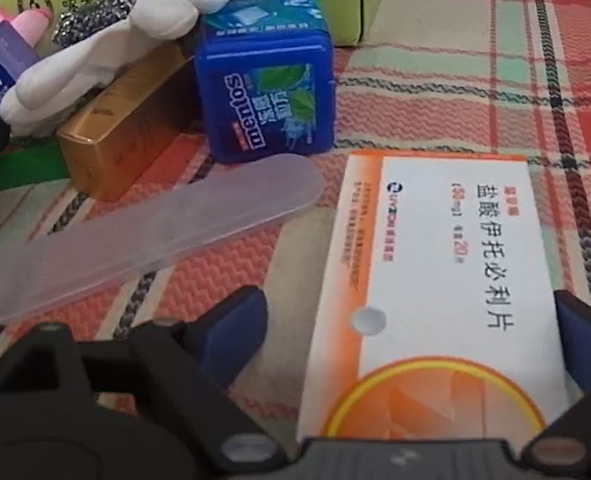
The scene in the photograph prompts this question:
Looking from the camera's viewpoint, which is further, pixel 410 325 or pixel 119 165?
pixel 119 165

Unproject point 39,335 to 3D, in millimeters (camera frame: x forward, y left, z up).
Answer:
(87, 47, -18)

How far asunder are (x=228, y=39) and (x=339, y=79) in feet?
0.285

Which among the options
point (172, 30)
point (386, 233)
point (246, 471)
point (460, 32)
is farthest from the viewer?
point (460, 32)

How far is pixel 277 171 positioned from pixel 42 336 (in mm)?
128

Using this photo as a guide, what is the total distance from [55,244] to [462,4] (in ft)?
0.937

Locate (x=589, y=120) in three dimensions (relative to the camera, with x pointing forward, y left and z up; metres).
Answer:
(0.220, -0.140, 0.056)

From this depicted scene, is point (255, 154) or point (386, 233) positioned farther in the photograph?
point (255, 154)

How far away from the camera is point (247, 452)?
0.062 metres

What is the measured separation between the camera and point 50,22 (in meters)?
0.300

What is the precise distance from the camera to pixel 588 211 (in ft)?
0.589

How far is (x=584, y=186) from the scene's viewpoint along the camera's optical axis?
189 mm

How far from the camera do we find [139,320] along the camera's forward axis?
16.8 centimetres

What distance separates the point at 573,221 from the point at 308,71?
0.380 feet

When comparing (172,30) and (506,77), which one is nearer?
(172,30)

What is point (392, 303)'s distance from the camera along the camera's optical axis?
13.1cm

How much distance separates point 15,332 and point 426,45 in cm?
25.3

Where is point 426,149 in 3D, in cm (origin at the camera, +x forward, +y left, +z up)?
(21.8, -5.6, 3.8)

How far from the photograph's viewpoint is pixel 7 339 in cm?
16.5

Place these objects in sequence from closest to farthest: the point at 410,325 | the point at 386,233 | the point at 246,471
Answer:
the point at 246,471 → the point at 410,325 → the point at 386,233

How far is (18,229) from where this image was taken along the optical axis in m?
0.206

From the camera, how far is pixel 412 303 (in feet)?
0.426

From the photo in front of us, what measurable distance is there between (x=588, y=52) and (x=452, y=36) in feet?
0.272
